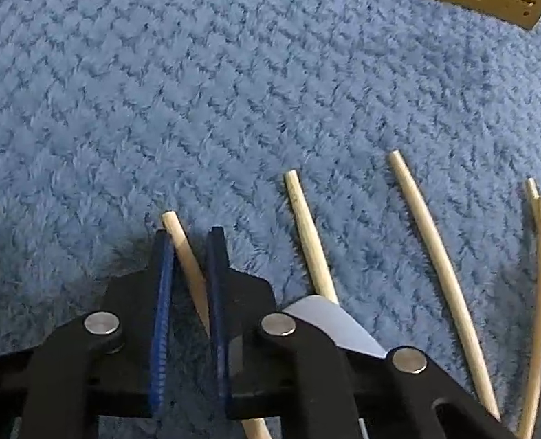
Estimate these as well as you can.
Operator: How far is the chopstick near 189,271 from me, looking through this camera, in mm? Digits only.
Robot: 131
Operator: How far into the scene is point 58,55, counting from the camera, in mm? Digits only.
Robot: 150
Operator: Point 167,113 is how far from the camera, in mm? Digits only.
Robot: 152
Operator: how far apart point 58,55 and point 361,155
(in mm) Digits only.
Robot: 131
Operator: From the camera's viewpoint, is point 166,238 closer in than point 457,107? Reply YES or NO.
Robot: YES
